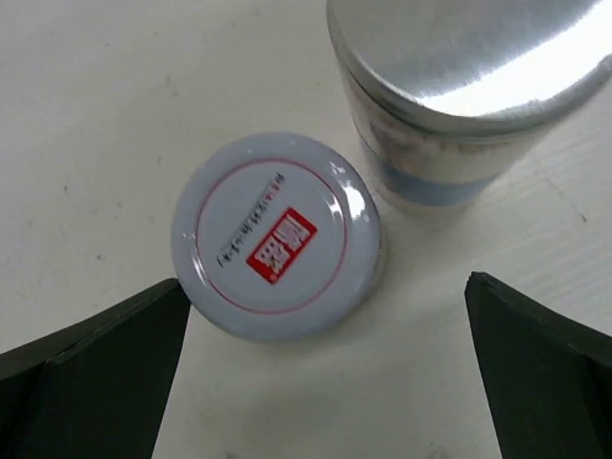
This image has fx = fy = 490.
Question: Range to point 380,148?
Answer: 12.9 cm

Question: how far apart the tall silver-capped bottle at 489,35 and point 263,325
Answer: 9.6 cm

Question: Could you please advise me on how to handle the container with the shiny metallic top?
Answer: Grip it gently but firmly around its sides and keep it upright so that it doesn't tip over.

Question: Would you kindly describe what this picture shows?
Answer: Two lidded containers, one with a round white top and one with a shiny silver top, stand on a pale surface between two dark gripper fingers.

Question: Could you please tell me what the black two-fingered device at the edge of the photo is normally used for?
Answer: It is normally used for gripping and picking up objects.

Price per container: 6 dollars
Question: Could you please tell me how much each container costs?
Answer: Each container costs 6 dollars.

